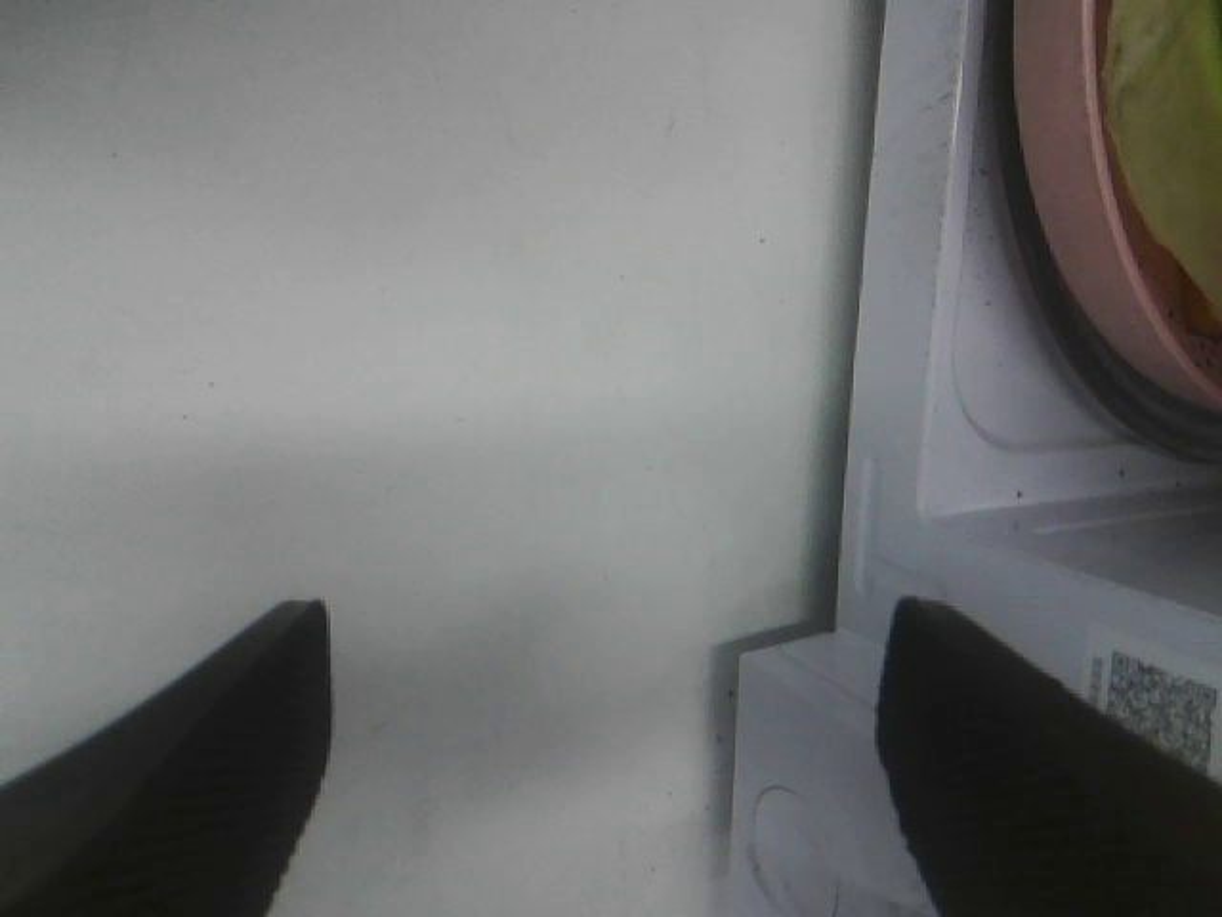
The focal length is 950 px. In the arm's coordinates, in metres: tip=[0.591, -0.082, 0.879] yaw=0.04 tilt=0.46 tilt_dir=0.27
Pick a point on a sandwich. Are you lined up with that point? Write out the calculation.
Sandwich: at (1169, 106)
Going straight down, the gripper lands at: (367, 423)
Error right in the image ≈ 0.186 m
Error up in the image ≈ 0.078 m
Image right, in the arm's axes = (cos(yaw), sin(yaw)) = (cos(0.04), sin(0.04)) = (0.999, 0.040)
Image up, in the arm's axes = (-sin(yaw), cos(yaw)) = (-0.040, 0.999)
Move = error right * image right + error up * image up = 0.186 * (0.999, 0.040) + 0.078 * (-0.040, 0.999) = (0.183, 0.085) m
Goal = tip + move = (0.591, -0.082) + (0.183, 0.085) = (0.774, 0.003) m
Distance to move = sqrt(0.183^2 + 0.085^2) = 0.202 m
Lined up (within 0.02 m)? 0.202 >= 0.02, so no
